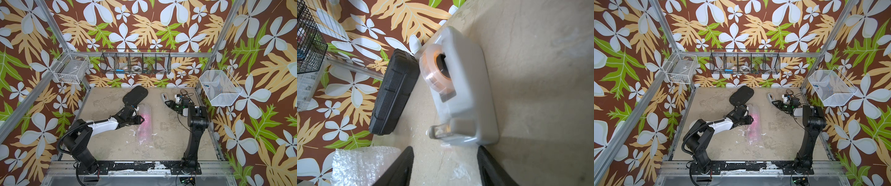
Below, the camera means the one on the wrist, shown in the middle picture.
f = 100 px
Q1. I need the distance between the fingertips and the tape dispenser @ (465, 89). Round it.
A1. approximately 2in

